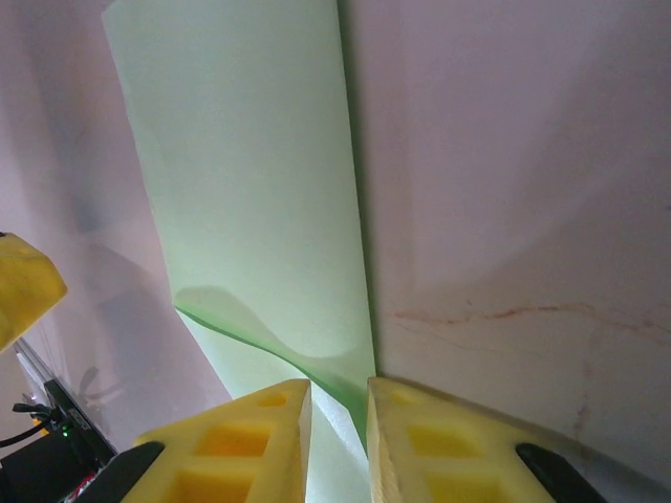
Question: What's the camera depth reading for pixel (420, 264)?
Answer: 3.1 inches

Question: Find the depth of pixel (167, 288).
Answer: 6.5 inches

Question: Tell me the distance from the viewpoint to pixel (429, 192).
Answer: 2.9 inches

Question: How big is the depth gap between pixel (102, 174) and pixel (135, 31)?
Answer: 2.1 inches

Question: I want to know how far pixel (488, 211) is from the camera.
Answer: 2.6 inches

